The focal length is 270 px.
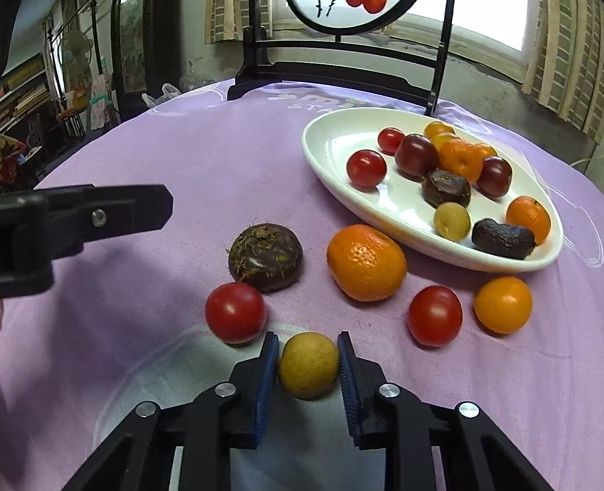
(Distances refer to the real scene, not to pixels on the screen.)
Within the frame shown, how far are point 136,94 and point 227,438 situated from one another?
1.81 meters

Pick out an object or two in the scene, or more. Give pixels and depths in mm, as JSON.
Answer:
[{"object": "yellow fruit", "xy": [309, 365], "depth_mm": 98}, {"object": "red tomato", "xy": [235, 312], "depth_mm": 110}, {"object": "purple cloth", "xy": [177, 151], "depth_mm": 273}, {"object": "white plate", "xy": [333, 151], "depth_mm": 243}]

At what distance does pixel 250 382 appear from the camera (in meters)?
0.08

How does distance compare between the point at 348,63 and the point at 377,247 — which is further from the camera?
the point at 348,63

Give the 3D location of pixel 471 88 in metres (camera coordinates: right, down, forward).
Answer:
(0.607, -0.597, 0.710)

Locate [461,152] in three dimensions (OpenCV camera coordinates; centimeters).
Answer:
(14.0, -8.6, 19.7)

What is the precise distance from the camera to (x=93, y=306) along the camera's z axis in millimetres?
137

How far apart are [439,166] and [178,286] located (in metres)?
0.23

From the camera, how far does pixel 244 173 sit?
232mm

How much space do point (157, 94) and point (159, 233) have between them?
1.45m

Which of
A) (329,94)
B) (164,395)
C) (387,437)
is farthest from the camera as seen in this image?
(329,94)

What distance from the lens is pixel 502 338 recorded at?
124mm

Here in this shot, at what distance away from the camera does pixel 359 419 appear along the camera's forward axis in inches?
2.50

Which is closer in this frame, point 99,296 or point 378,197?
point 99,296

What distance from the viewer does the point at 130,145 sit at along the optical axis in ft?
1.00

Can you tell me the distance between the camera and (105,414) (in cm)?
9.0

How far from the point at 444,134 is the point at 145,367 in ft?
1.04

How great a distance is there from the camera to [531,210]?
0.505 feet
